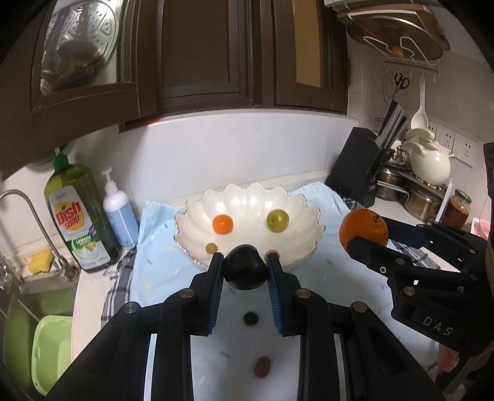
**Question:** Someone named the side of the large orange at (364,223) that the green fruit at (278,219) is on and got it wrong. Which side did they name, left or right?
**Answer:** right

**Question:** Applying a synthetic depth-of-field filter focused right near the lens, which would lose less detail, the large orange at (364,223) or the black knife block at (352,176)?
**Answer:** the large orange

